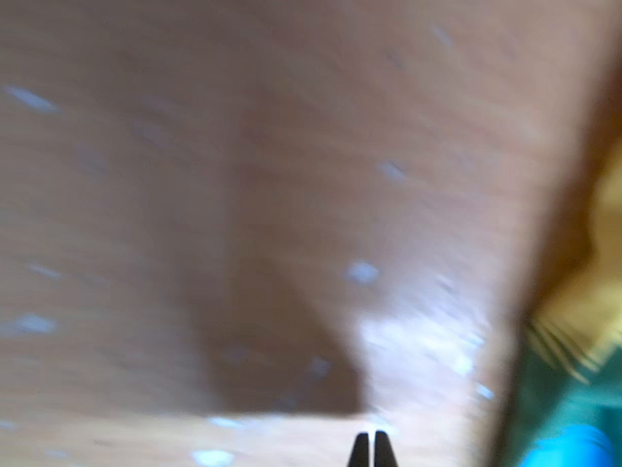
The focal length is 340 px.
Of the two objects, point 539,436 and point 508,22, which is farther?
point 539,436

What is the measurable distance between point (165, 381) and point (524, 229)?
10.0cm

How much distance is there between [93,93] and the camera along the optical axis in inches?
2.86

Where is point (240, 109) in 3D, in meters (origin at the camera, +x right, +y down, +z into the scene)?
(-0.014, -0.024, 0.074)

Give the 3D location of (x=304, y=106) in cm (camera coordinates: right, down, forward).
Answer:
(-0.1, -2.5, 7.4)

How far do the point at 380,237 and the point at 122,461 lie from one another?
0.092 m

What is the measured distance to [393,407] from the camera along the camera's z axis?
9.8 centimetres

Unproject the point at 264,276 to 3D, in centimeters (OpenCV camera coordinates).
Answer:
(-1.1, 1.0, 8.4)

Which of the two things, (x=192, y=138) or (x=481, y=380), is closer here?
(x=192, y=138)

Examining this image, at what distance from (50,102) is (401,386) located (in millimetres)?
102

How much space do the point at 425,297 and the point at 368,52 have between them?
56mm

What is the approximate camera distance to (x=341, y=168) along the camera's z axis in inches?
3.05

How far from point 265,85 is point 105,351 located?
2.77 inches

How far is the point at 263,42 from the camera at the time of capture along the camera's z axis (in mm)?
70

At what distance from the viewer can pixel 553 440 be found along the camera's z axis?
9.4 cm

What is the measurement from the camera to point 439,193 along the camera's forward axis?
79 millimetres

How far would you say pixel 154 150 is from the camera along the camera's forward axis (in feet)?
0.249

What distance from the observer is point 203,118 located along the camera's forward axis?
0.244ft

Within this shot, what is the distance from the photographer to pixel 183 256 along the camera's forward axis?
83 millimetres

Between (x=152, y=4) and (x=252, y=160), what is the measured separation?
3.0cm
